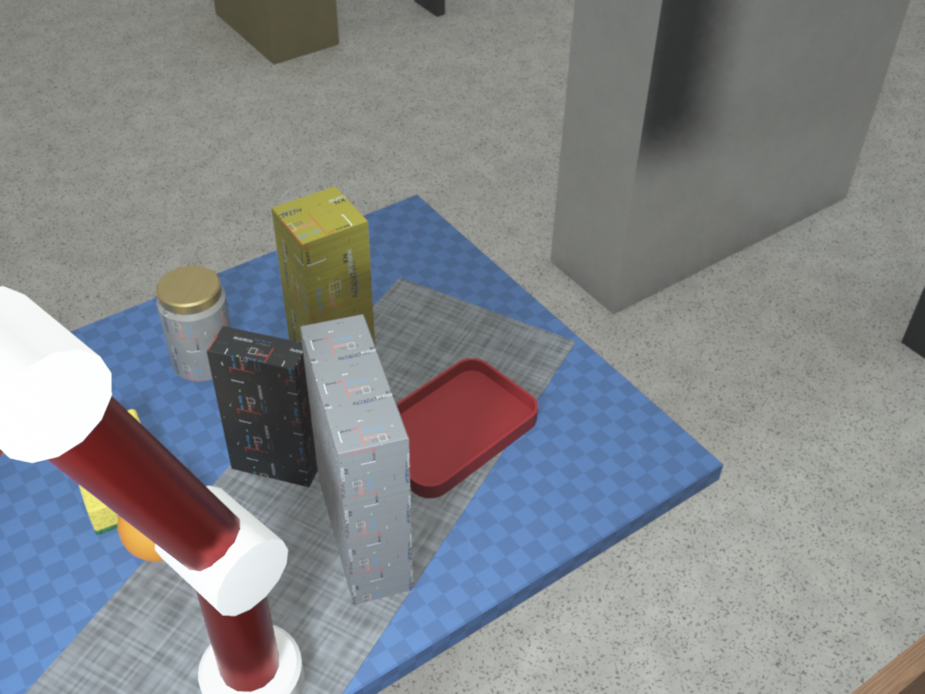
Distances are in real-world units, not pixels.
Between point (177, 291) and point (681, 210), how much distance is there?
4.773ft

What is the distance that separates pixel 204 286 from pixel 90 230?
5.371 feet

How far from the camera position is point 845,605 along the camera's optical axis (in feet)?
6.107

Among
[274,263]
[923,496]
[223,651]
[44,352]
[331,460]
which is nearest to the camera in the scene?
[44,352]

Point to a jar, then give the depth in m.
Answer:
(191,318), 1.103 m

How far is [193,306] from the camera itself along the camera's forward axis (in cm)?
109.4

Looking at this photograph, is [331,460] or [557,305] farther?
[557,305]

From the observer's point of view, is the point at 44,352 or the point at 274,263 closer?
the point at 44,352

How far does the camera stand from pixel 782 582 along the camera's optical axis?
6.214 ft

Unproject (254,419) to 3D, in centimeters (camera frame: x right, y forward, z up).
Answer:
(-20.0, 101.4, -7.0)

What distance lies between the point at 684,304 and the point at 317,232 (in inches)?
60.55

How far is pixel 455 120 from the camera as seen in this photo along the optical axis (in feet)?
9.804

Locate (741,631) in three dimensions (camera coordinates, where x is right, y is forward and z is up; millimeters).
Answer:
(481, 1821, -491)

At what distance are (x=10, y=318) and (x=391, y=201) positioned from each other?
2202 mm

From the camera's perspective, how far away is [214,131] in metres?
2.929

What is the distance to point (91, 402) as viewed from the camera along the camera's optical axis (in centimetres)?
55.1

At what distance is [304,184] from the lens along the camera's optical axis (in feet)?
9.032

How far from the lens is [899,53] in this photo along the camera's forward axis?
3311mm
